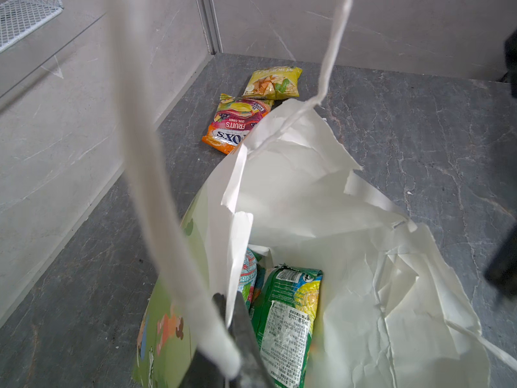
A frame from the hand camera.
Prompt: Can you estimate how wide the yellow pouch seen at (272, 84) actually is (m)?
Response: 0.113 metres

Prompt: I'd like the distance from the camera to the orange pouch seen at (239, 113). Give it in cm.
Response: 48.3 centimetres

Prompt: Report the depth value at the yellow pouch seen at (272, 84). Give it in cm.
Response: 49.4 centimetres

